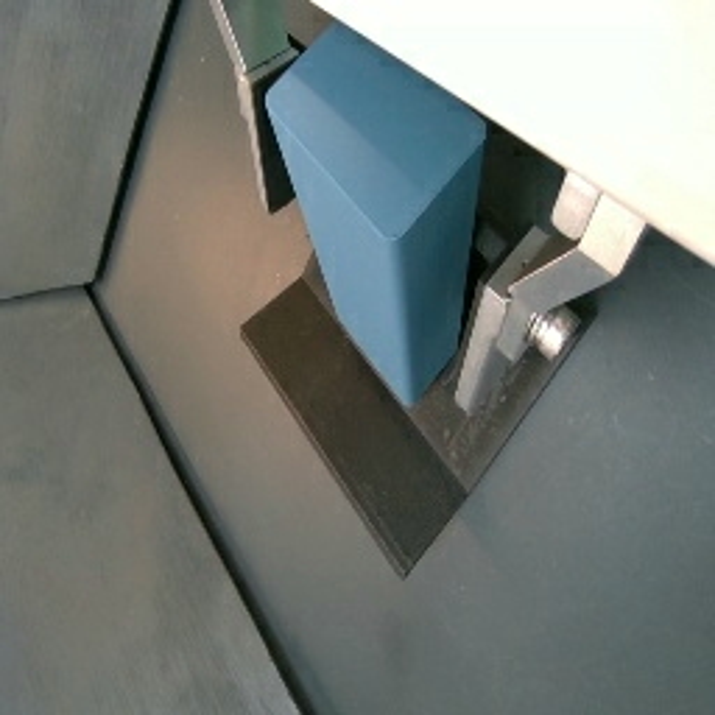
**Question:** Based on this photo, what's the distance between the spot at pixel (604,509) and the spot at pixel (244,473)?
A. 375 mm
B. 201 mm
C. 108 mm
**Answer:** B. 201 mm

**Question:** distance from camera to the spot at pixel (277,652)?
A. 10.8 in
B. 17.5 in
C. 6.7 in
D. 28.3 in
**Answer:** A. 10.8 in

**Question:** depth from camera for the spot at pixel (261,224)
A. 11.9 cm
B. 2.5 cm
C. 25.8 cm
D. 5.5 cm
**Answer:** C. 25.8 cm

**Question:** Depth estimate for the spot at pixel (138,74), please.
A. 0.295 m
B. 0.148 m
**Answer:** A. 0.295 m

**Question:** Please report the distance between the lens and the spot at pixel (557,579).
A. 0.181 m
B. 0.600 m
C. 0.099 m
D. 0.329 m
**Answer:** A. 0.181 m

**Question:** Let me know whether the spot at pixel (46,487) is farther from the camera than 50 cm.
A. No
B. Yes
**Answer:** A. No

